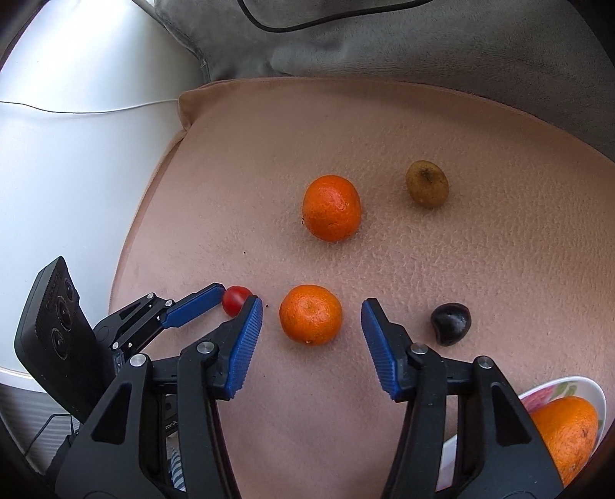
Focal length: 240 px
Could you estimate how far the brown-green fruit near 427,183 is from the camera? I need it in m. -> It's 0.120 m away.
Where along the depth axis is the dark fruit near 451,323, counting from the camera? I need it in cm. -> Roughly 10.2 cm.
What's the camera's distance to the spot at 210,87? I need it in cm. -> Looks like 24.6 cm.
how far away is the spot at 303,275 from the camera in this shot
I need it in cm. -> Looks like 16.3 cm.
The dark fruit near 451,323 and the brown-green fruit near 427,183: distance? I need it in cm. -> It comes to 7.8 cm.
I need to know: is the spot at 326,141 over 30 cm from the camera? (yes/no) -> no
